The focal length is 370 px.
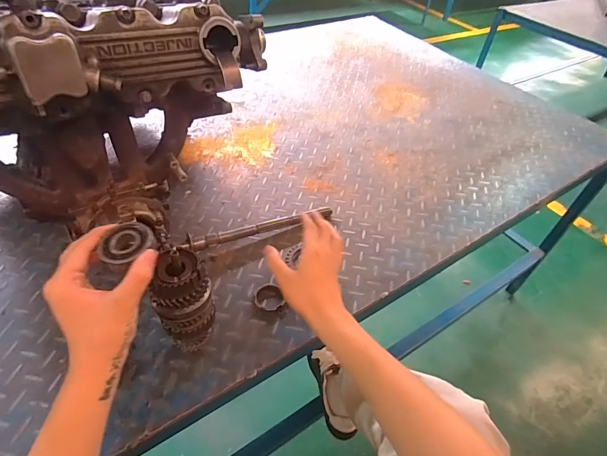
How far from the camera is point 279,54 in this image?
124.5cm

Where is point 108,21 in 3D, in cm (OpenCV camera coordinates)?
(-22.0, -23.2, 42.0)

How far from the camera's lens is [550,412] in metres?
1.127

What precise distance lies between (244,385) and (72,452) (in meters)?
0.223

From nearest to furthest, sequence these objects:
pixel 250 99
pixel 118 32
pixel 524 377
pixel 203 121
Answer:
pixel 118 32 → pixel 203 121 → pixel 250 99 → pixel 524 377

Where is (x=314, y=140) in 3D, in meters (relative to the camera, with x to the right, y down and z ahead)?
(0.028, -0.216, 0.922)

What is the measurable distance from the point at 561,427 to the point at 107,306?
1314mm

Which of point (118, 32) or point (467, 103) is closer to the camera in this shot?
point (118, 32)

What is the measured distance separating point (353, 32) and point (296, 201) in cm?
90.2

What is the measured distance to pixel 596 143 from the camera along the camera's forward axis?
953mm

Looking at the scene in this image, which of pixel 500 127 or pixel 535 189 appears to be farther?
pixel 500 127

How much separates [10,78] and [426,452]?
1.840ft

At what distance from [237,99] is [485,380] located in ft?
3.989

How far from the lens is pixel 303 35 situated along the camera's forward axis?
134.1cm

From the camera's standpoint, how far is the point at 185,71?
0.485 meters

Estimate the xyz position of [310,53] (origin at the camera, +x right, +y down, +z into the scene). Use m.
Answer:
(0.023, -0.595, 1.274)

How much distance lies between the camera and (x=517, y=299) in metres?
1.377

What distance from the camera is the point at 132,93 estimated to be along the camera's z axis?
18.26 inches

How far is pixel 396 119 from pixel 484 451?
0.844 meters

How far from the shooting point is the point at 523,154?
0.927 meters

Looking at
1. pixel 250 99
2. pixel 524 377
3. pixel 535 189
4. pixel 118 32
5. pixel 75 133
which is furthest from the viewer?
pixel 524 377

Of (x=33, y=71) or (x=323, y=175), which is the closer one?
(x=33, y=71)

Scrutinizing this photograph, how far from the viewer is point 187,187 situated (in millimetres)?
781
